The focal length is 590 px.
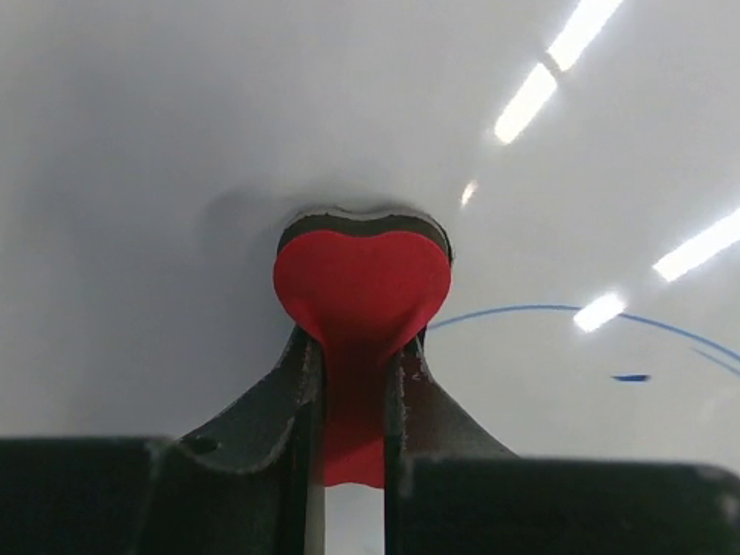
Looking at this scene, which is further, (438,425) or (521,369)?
(521,369)

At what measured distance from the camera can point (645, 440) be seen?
17.9 cm

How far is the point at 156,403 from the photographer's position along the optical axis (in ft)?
0.59

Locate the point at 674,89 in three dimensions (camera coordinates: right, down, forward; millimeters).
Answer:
(69, -43, 130)

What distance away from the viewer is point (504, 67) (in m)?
0.13

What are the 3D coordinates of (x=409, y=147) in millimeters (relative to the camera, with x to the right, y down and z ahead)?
(9, -30, 138)

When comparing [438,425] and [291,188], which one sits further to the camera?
[291,188]

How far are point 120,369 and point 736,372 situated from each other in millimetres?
178

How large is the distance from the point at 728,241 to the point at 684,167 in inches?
0.99

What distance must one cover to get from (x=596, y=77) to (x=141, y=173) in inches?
4.27

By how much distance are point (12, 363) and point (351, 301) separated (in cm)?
11.4

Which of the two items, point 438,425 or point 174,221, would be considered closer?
point 438,425

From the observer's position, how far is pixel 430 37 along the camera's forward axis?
0.12 m

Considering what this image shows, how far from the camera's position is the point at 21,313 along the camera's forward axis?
0.17 metres

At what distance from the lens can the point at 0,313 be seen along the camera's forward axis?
0.548 feet

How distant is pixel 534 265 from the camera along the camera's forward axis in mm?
152

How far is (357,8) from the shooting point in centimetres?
12.2

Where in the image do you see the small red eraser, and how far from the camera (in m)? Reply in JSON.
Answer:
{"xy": [360, 288], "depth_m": 0.125}
